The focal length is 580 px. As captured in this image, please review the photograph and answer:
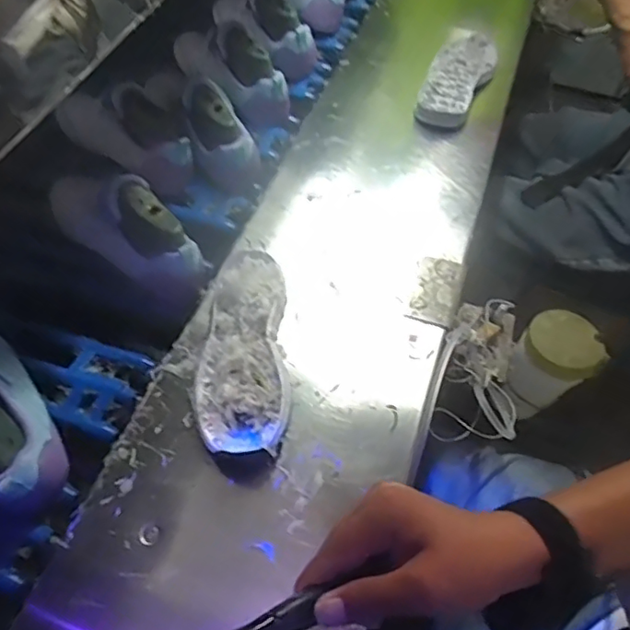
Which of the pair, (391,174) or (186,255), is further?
(391,174)

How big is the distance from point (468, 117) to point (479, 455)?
0.418 m

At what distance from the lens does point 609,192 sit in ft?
2.631

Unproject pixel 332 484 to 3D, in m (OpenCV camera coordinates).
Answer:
(0.015, 0.138, 0.473)

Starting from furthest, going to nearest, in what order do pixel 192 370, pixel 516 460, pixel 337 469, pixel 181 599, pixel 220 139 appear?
1. pixel 220 139
2. pixel 516 460
3. pixel 192 370
4. pixel 337 469
5. pixel 181 599

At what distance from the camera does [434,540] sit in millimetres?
333

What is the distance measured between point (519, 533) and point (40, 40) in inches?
38.96

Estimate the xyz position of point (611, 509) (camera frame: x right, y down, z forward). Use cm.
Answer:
(18.6, 12.2, 36.2)

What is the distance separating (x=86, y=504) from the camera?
46.9 centimetres

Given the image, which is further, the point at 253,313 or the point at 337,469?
the point at 253,313

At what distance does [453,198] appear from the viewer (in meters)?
0.674

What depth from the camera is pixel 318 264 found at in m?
0.610

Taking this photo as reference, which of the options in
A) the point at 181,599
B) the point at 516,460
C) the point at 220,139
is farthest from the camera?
the point at 220,139

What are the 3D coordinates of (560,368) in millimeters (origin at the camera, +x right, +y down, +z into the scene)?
(240, 53, 566)

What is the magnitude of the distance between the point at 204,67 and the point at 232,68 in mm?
42

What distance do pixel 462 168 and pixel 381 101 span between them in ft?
0.481

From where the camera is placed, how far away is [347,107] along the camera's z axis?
756 millimetres

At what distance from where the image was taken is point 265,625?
31.3 centimetres

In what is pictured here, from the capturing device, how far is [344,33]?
3.028 ft

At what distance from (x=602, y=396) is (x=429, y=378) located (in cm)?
73.6

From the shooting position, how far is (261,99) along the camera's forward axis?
2.476 ft

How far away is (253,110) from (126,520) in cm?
54.0

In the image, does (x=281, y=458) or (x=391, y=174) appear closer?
(x=281, y=458)
